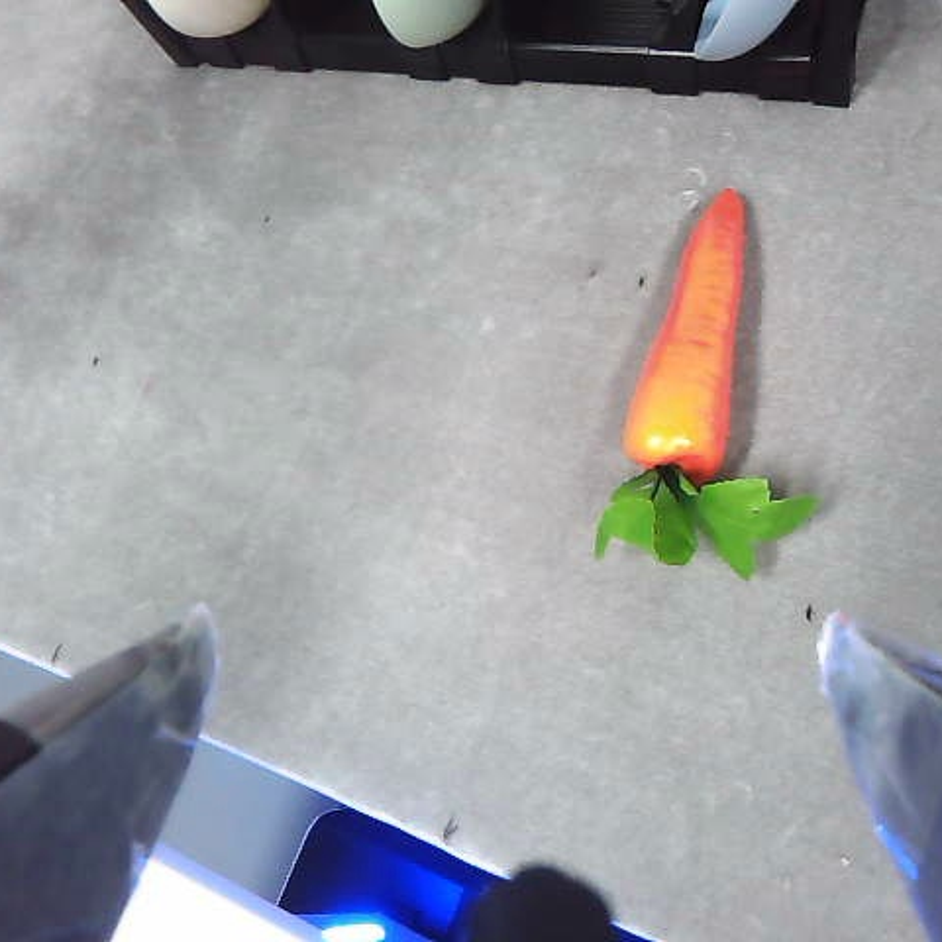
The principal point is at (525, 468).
(1) Tell me the coordinates of the carrot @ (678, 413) in the camera's frame of reference, where the axes are x right, y down, z forward, in inches.
Solution: (2.3, -0.8, 13.4)
